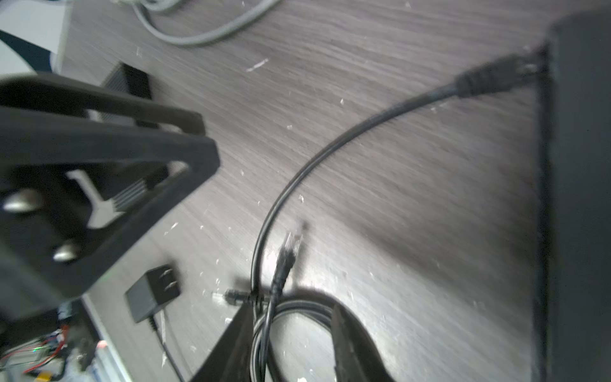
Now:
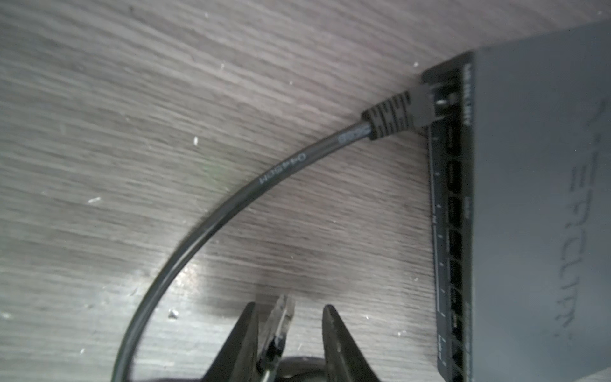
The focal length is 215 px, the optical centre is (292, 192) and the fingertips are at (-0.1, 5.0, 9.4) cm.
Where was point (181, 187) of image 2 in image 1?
[327, 125]
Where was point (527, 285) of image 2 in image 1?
out of view
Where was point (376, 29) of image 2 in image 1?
[487, 28]
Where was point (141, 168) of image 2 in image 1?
[313, 113]
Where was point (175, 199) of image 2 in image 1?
[322, 132]
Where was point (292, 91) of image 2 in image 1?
[407, 73]
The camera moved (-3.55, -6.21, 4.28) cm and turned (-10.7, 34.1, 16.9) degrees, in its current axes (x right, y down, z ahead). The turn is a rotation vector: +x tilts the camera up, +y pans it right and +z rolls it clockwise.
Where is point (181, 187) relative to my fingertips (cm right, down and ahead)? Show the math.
In image 1: (327, 125)
Lens distortion: small
With the camera's turn undone = (327, 125) rotated by (10.7, -34.1, -16.9) degrees = (157, 78)
Parallax in y = 78 - 187 = -109 px
Pixels from centre = 78 - 192 = -114 px
Depth = (focal length * move down - pixels from centre * move ahead) / parallax = (215 * (-6.21) - (-114) * 4.28) / (-109) = (-1335.15 - (-487.92)) / (-109) = -847.23 / (-109) = 7.8 cm
Right of the camera = (x - centre x) * depth / focal length = (181 - 292) * 7.8 / 215 = -4.0 cm
Down from the camera = (y - centre y) * depth / focal length = (187 - 192) * 7.8 / 215 = -0.2 cm
Offset = (right, down, depth) - fingertips = (-4.0, -0.2, 7.8) - (-0.1, 5.0, 9.4) = (-3.9, -5.2, -1.6) cm
Is that point where the fingertips would close? no
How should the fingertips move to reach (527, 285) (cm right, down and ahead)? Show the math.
In image 1: out of view, so can't triangulate
Depth ≈ 9.2 cm
Right of the camera ≈ 10.1 cm
Down from the camera ≈ 3.7 cm
Offset = (right, down, depth) - fingertips = (10.1, 3.7, 9.2) - (-0.1, 5.0, 9.4) = (10.2, -1.3, -0.2) cm
Is that point where the fingertips would close? no
